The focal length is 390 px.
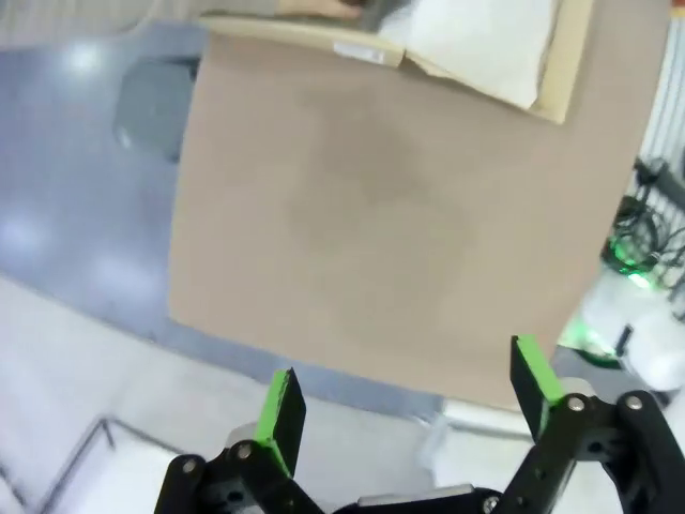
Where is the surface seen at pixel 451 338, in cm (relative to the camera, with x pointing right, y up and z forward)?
(15.7, -11.2, 55.4)

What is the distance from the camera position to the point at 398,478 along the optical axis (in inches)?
75.05

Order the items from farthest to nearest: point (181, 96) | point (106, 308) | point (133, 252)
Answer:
point (106, 308) > point (133, 252) > point (181, 96)

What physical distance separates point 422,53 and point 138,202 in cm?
150.8

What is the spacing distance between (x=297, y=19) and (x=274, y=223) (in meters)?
0.26

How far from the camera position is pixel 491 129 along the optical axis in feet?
1.44

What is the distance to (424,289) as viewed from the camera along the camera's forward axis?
20.73 inches

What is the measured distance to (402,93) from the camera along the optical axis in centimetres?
43.1

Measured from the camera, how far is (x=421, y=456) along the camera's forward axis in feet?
6.01

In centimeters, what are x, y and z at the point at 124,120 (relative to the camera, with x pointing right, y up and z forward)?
(-62.8, 40.7, 93.6)

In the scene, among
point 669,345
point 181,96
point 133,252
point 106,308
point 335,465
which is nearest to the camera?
point 669,345

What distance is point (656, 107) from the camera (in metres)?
0.51

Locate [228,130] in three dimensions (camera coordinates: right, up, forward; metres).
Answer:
(-0.148, 0.169, 0.461)

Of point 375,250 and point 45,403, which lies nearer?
point 375,250

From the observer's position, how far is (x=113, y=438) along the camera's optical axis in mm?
2009

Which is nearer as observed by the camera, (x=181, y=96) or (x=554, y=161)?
(x=554, y=161)

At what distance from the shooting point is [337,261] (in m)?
0.52

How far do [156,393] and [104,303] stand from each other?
1.848 ft

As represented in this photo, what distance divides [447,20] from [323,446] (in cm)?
195.8

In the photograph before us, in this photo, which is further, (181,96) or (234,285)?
(181,96)

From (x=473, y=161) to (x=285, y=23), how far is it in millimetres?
278

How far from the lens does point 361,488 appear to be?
196.9 cm

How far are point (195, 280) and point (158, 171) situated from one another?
3.614 feet
